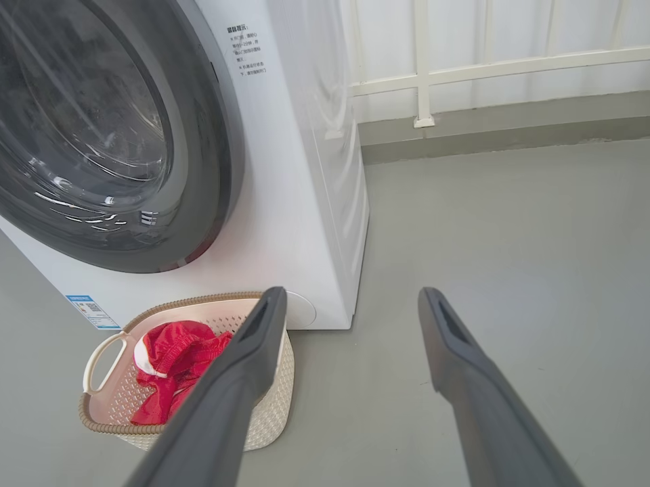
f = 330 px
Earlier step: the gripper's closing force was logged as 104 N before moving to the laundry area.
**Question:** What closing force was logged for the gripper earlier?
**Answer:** 104 N

**Question:** the depth at point (163, 157)?
**Answer:** That's 44.1 centimetres.

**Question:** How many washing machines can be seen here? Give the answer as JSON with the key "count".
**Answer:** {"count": 1}

**Question:** Between the white railing seen at (518, 65) and point (81, 185), what's closest to the camera?
**Answer:** Point (81, 185), by the look of it.

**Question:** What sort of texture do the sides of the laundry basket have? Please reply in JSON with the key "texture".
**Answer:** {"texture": "perforated with many small holes"}

**Question:** camera to point (566, 367) distance pls
**Answer:** About 44.5 centimetres from the camera.

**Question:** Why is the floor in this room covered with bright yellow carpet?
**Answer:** The floor isn't yellow carpet; it's a smooth, plain grey surface.

